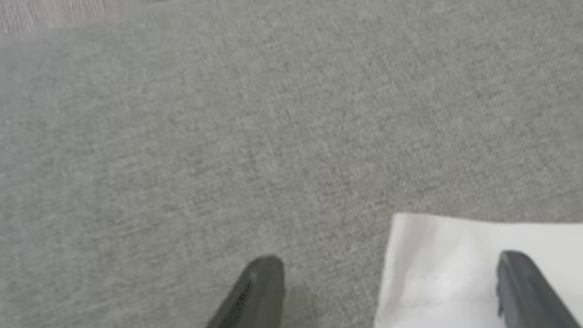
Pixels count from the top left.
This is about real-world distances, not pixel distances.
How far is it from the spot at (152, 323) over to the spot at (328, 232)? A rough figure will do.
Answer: 4 centimeters.
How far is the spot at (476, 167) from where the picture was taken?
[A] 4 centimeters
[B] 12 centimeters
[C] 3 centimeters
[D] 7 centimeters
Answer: B
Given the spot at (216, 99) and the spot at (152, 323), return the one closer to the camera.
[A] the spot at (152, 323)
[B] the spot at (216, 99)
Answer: A
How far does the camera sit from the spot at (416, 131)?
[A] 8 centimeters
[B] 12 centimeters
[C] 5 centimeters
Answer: B
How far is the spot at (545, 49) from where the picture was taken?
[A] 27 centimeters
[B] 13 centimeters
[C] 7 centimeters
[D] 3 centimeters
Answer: B
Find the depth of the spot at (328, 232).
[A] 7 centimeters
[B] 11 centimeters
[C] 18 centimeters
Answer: B
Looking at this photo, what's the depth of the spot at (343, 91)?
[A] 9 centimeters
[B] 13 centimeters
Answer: B
